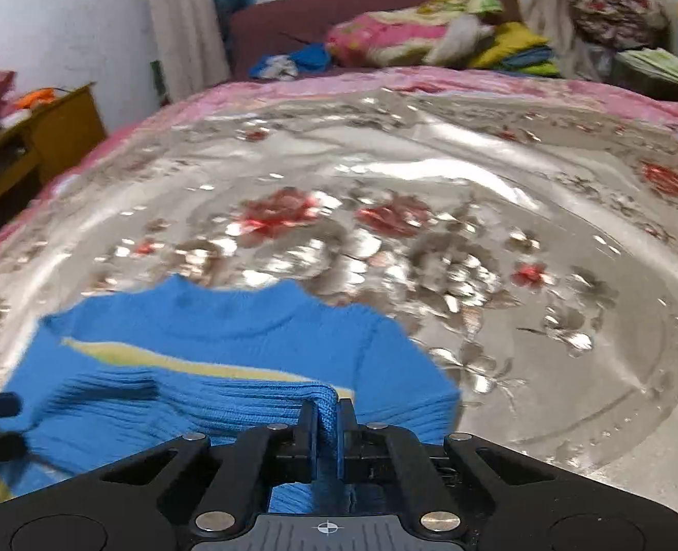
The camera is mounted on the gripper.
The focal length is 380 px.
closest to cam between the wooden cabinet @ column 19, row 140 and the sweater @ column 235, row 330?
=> The sweater is the nearer one.
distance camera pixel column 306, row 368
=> 23.7 centimeters or so.
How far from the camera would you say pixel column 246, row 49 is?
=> Looks like 194.2 centimeters.
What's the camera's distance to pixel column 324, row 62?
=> Depth: 157.9 centimeters.
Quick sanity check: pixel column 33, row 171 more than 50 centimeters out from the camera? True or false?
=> True
